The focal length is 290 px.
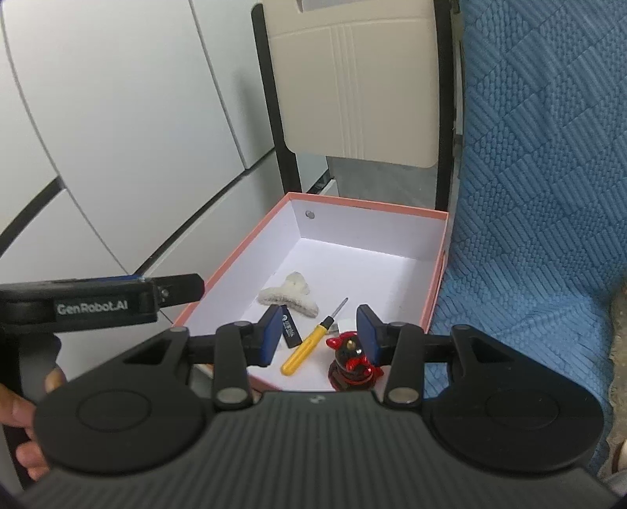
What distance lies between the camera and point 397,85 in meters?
0.38

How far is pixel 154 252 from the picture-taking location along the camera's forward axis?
530mm

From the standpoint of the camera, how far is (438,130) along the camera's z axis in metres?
0.38

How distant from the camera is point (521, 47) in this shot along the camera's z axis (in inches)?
8.87

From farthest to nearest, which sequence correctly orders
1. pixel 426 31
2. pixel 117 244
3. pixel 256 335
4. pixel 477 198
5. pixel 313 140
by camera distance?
pixel 313 140
pixel 117 244
pixel 477 198
pixel 426 31
pixel 256 335

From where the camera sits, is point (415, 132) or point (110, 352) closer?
point (415, 132)

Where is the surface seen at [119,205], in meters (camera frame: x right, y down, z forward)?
(-0.344, -0.083, 0.431)

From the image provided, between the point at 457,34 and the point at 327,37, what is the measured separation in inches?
8.17

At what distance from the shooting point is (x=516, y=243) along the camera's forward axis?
39.2 cm

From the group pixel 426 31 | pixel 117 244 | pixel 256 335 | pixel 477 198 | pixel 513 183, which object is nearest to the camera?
pixel 256 335

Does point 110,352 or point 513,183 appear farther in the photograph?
point 110,352

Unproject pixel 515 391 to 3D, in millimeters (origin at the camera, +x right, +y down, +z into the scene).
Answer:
(46, 32, 50)

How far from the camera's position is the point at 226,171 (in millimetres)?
626

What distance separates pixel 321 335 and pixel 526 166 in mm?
405

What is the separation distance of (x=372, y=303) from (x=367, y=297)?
0.02 m

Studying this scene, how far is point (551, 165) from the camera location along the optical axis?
11.74 inches

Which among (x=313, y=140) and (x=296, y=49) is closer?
(x=296, y=49)

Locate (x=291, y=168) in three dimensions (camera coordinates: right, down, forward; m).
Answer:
(-0.047, -0.183, 0.606)

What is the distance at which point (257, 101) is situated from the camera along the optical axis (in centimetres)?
63.3

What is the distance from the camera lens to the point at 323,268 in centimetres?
57.4

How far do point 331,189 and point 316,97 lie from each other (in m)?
0.57

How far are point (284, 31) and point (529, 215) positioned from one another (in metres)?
0.51

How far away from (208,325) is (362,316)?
387 millimetres
